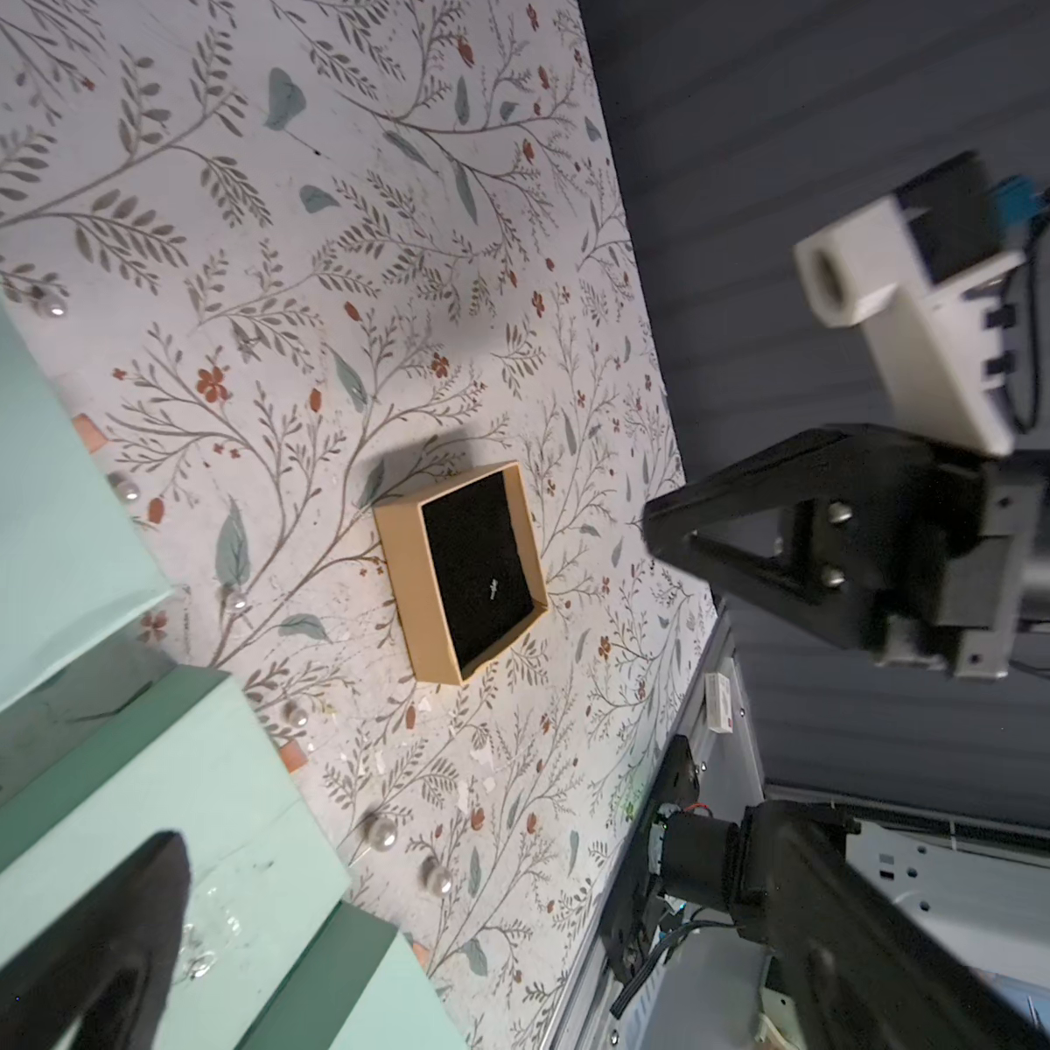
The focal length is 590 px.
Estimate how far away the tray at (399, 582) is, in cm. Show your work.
Physical span: about 9.3 cm
Opposite edges: (445, 482), (488, 663)
Apparent span = sqrt((488 - 445)^2 + (663 - 482)^2) = 186 px
Distance = focal length * physical span / apparent span = 590 * 9.3 / 186 = 29.5 cm
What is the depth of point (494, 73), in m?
0.402
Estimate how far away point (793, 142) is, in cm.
50.9
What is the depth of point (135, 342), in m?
0.206
